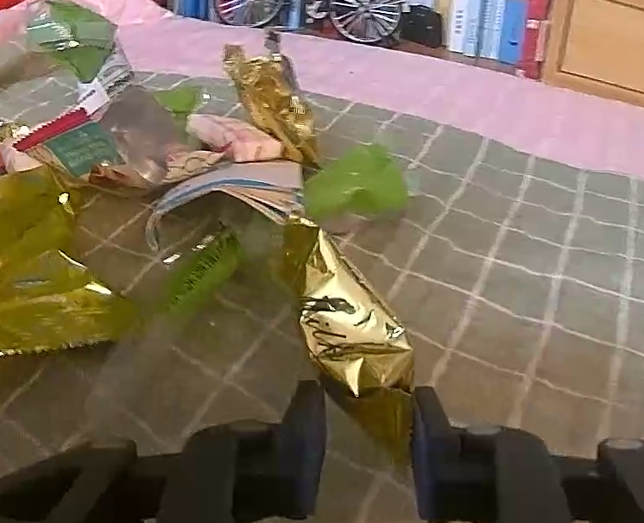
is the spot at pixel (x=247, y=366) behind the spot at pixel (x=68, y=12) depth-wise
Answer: no
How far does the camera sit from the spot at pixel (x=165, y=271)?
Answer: 24.6 centimeters
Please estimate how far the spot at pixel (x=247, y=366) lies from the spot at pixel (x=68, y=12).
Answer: 18.5 centimeters
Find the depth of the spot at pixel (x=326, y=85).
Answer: 43.4 centimeters
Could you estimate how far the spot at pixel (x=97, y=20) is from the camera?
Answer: 27.8 centimeters
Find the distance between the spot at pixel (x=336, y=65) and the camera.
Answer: 47.3 centimeters
